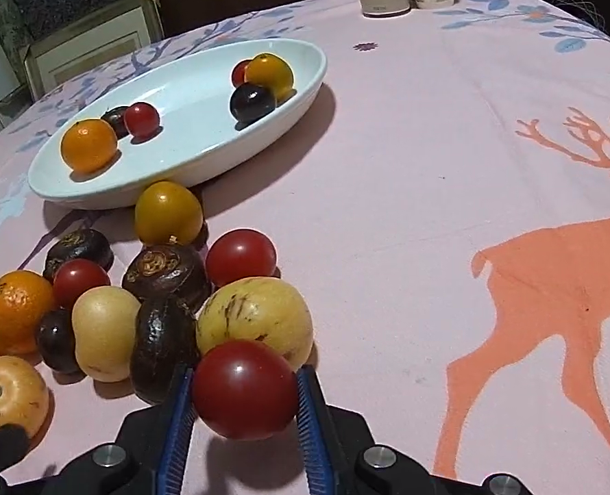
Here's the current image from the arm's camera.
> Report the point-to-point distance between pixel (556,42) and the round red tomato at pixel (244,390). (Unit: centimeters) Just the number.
41.5
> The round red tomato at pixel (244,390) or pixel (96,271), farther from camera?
pixel (96,271)
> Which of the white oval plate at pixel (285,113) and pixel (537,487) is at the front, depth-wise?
pixel (537,487)
